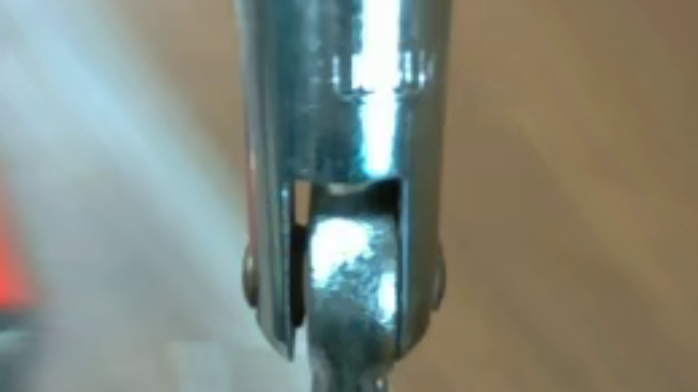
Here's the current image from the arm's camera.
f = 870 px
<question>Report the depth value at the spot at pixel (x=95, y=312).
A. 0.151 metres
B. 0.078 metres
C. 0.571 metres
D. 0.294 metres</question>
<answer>D</answer>
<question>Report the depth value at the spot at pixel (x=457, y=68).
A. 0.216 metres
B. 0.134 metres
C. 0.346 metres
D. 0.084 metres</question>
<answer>C</answer>
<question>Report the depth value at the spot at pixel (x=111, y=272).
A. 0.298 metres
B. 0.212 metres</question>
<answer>A</answer>
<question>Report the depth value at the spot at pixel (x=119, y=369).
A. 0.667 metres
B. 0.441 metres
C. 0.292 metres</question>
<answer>C</answer>
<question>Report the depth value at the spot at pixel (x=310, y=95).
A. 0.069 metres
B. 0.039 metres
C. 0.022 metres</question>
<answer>A</answer>
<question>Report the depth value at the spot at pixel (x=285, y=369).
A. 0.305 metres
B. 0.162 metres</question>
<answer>A</answer>
